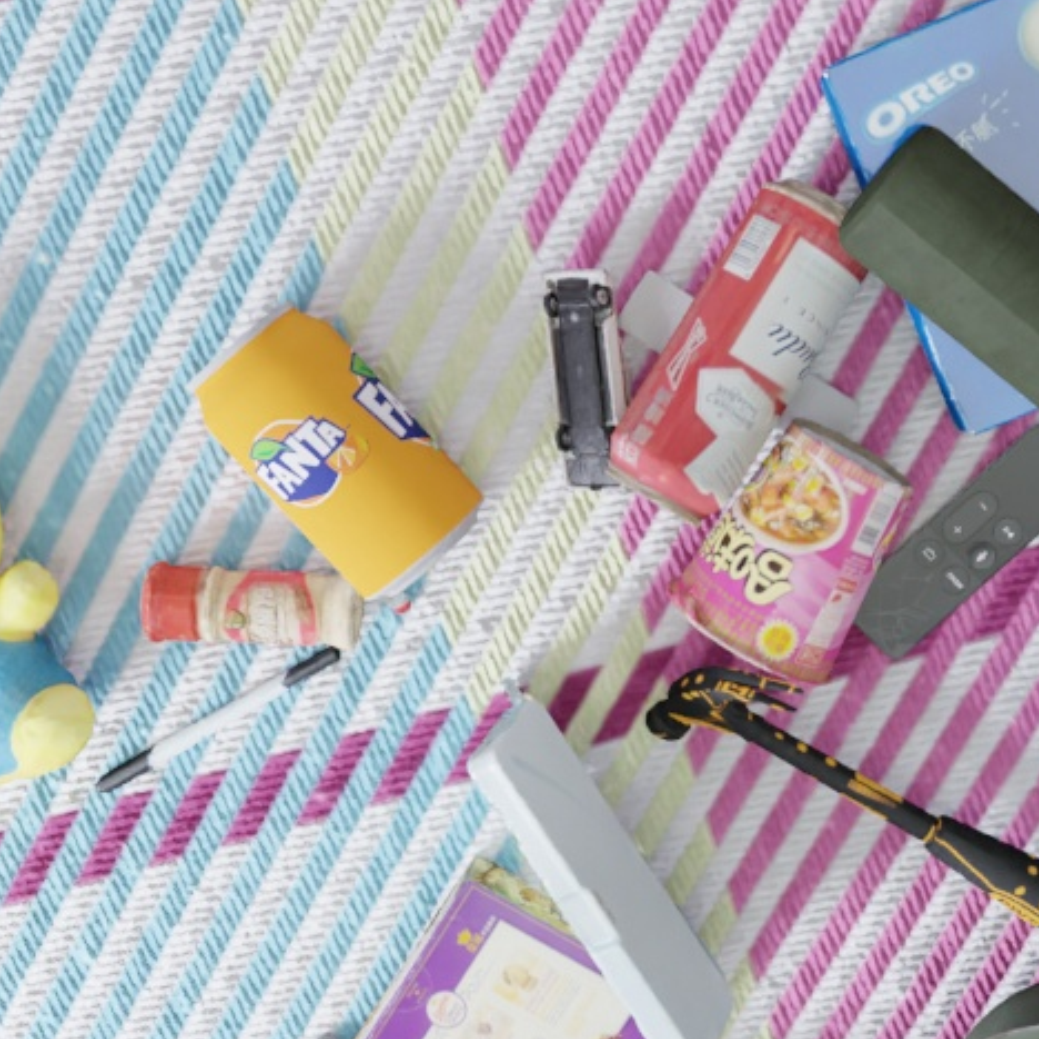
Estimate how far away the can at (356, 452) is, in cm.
101.1
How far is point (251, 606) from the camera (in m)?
1.026
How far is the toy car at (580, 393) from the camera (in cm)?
102.8
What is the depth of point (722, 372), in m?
0.965
